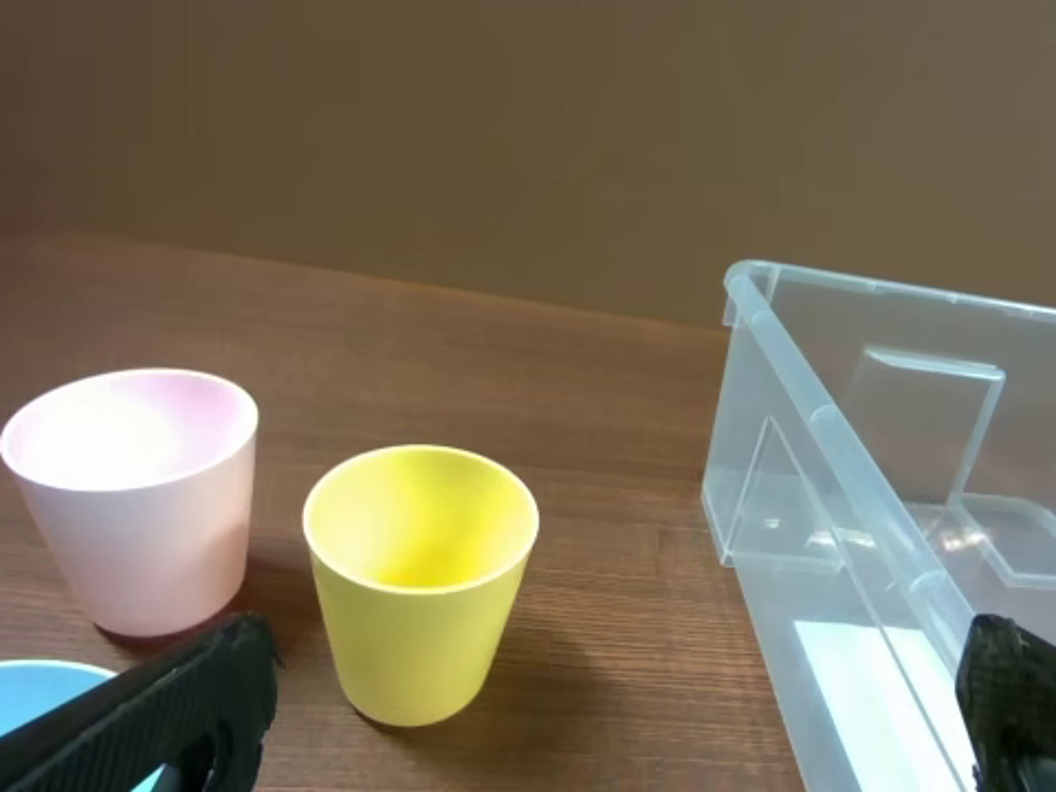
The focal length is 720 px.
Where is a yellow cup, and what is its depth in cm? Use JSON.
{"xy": [416, 513], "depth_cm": 27.9}
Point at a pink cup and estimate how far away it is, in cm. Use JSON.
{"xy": [128, 447], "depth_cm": 28.2}
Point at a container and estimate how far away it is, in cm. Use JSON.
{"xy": [988, 454], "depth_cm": 44.3}
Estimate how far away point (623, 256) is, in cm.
59.7
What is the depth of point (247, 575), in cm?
30.6
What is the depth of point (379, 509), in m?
0.27
